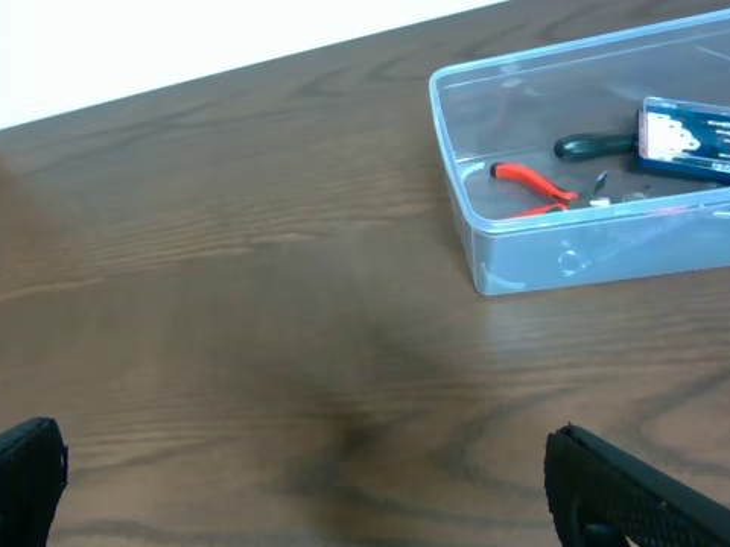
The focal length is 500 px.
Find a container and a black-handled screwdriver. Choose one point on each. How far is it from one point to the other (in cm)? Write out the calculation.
Container: at (679, 225), depth ≈ 31.7 cm
Black-handled screwdriver: at (581, 146), depth ≈ 44.0 cm
Gap across the image ≈ 8.3 cm
Depth gap = 44.0 − 31.7 = 12.3 cm
Straight-line distance = √(gap across the image² + depth gap²) = √(8.3² + 12.3²) = 14.8 cm
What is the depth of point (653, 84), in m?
0.427
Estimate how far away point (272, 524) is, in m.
0.325
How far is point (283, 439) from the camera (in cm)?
35.8
